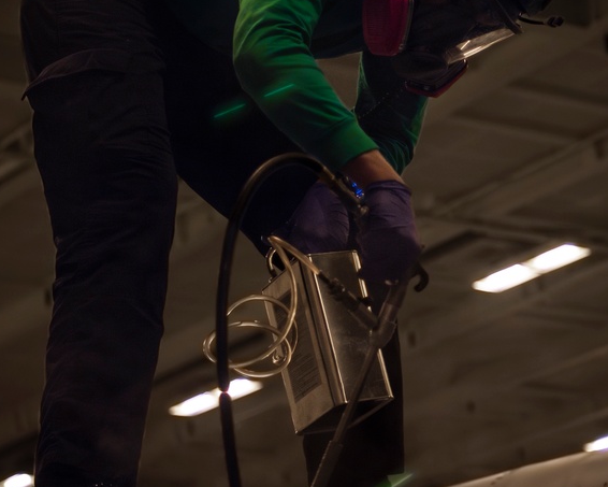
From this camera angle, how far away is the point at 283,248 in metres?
2.71

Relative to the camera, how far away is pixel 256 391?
60.0ft

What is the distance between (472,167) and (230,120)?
33.2 feet

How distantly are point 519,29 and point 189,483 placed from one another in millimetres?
20193

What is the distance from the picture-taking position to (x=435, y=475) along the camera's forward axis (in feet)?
76.4

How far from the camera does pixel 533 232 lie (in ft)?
46.7

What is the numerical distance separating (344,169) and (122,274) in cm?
46

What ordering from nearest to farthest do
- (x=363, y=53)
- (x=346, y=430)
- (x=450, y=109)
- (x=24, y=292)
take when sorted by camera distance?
(x=346, y=430), (x=363, y=53), (x=450, y=109), (x=24, y=292)

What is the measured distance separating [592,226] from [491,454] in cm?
853

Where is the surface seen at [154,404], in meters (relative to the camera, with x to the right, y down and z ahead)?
(-2.06, 2.21, 18.81)

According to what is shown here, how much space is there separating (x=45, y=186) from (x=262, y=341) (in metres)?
14.4

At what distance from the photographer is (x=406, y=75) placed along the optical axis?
119 inches

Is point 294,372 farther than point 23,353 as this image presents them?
No

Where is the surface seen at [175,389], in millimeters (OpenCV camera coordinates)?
(-1707, 1947, 18225)

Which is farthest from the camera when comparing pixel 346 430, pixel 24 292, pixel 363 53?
pixel 24 292

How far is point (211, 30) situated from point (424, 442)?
19160 mm

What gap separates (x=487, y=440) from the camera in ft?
71.5

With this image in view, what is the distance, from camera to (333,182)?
2.49 m

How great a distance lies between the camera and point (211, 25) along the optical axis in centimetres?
294

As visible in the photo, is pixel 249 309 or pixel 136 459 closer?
pixel 136 459

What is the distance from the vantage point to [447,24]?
2951 millimetres

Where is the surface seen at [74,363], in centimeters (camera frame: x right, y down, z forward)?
(-42, 22, 251)

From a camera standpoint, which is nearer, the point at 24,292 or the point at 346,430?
the point at 346,430
